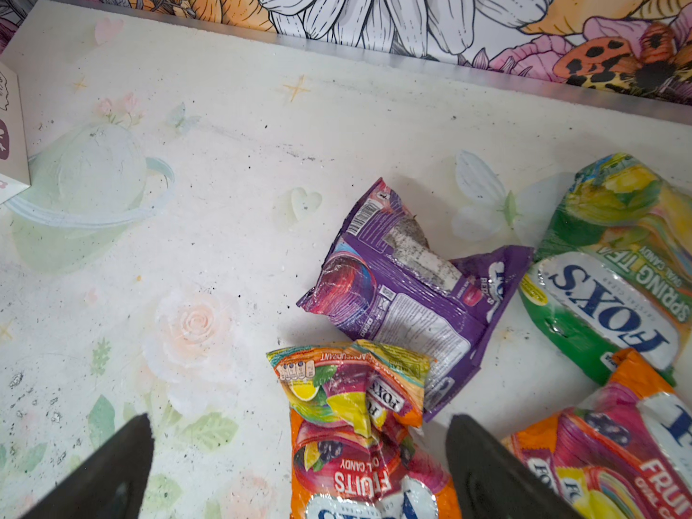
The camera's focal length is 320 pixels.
[request] What's the camera depth reading for the green packet? In inches, please.
[reply] approximately 8.0 inches
[request] In the photo, does the green packet appear to the left of the hand? Reply YES or NO.
[reply] NO
